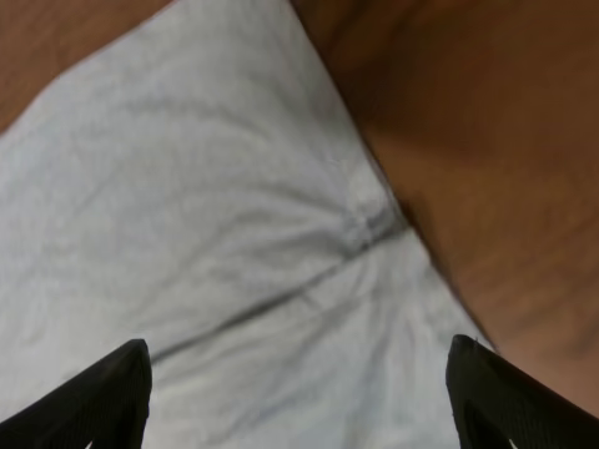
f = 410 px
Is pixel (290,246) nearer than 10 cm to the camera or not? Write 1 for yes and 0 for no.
0
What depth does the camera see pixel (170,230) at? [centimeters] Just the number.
23.5
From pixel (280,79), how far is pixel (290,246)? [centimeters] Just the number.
9.0
